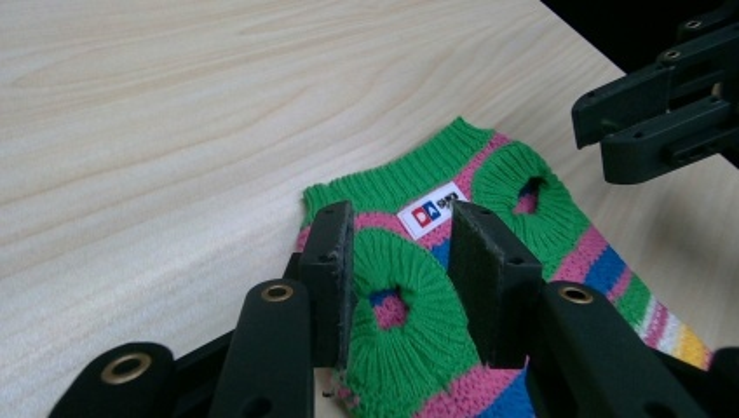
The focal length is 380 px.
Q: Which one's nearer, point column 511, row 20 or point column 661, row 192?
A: point column 661, row 192
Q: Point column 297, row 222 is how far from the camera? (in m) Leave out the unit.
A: 0.157
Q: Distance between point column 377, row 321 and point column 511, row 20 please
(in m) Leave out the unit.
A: 0.293
